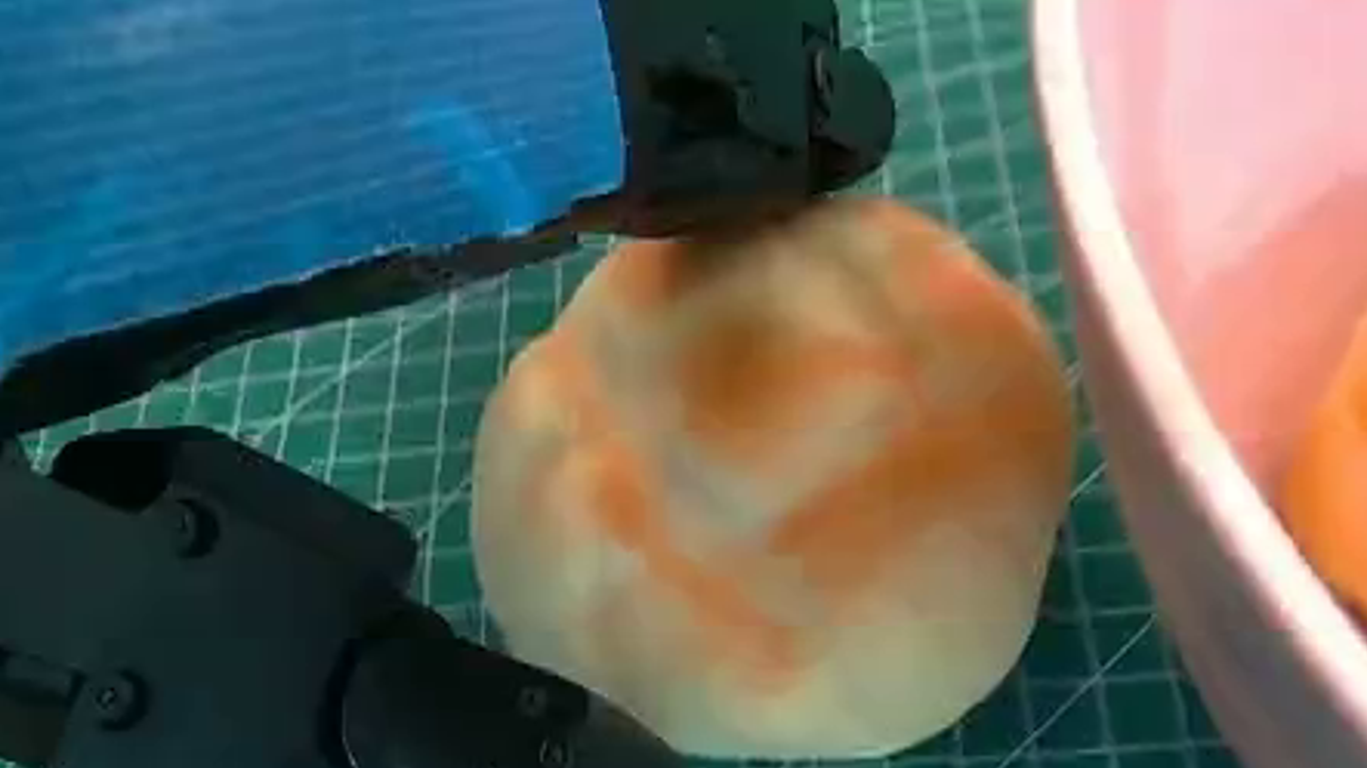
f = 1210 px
Operator: The round bread roll at 769,479: how wide?
Robot: 74 millimeters
Operator: Estimate how far from the lens the round bread roll at 769,479 is.
Robot: 138 millimeters
